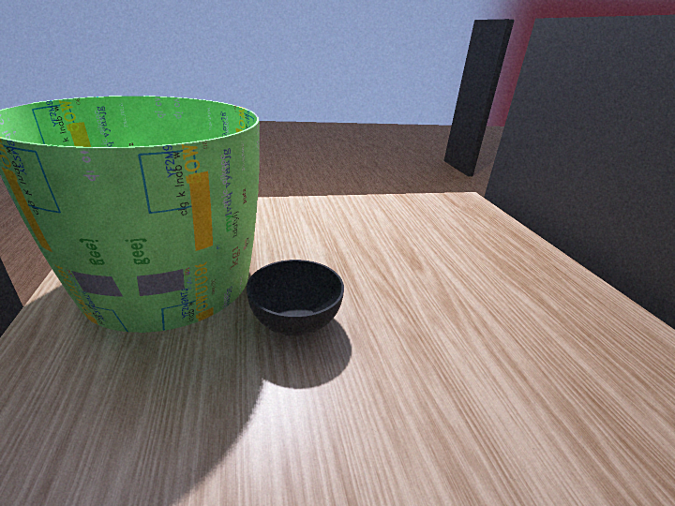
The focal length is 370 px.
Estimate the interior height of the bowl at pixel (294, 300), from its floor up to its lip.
2 inches.
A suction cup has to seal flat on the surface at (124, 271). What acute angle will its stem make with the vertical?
83°.
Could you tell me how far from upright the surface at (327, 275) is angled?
7°.
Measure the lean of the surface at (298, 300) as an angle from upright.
50°.
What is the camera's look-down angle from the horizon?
31°.
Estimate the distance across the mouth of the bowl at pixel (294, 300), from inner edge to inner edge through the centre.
4 inches.
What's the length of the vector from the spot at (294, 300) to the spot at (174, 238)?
7 inches.
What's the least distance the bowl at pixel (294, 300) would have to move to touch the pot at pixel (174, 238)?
1 inch.
